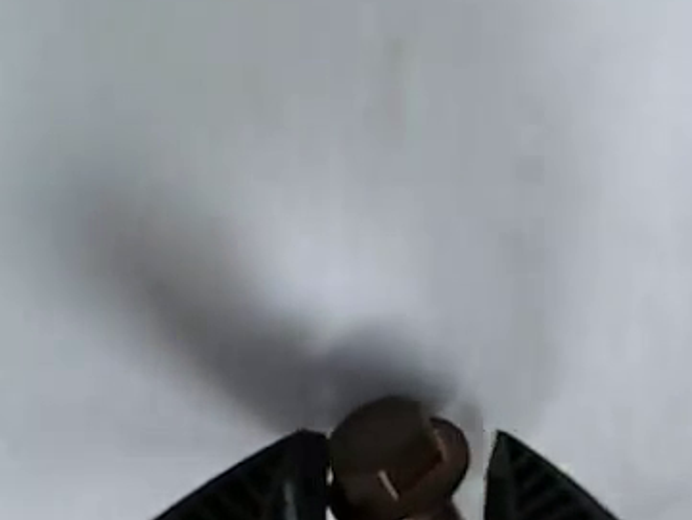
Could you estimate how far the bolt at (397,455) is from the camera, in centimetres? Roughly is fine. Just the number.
12
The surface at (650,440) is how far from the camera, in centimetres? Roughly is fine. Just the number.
14
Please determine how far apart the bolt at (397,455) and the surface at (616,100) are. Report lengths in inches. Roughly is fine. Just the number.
2
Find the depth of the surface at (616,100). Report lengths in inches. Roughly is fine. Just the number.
5
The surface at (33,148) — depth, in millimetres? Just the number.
123
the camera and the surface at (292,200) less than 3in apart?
Nope.
